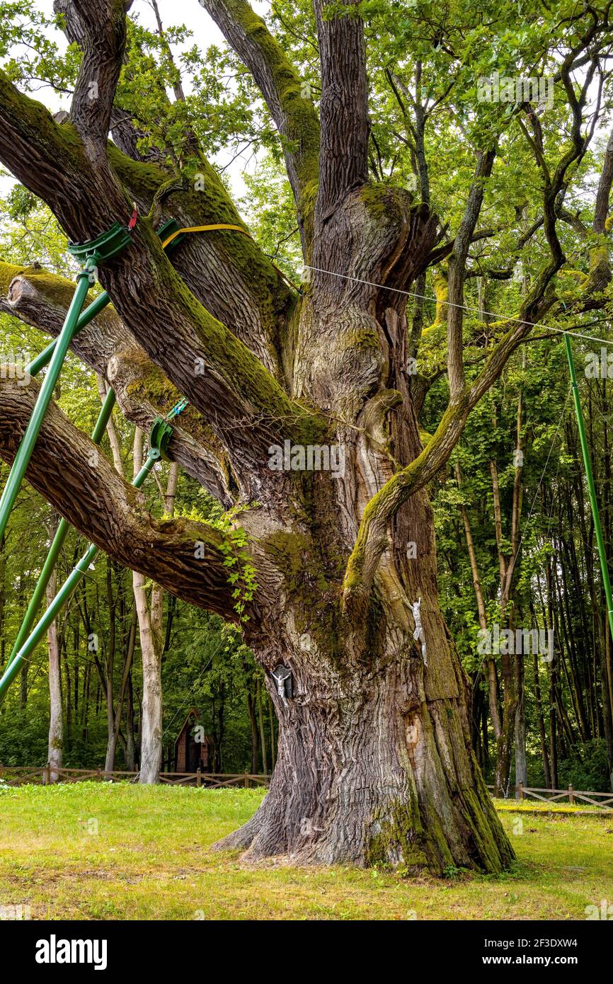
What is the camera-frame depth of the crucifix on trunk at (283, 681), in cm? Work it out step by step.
Opposite edges: (278, 664), (290, 699)
Physical size across the line of sight ≈ 31.4 cm
Apparent size = √((290 - 278)² + (699 - 664)²) = 37 px
Focal length ≈ 780 px
Distance from the camera = focal length · physical size / apparent size = 780 · 31.4 / 37 = 661.9 cm
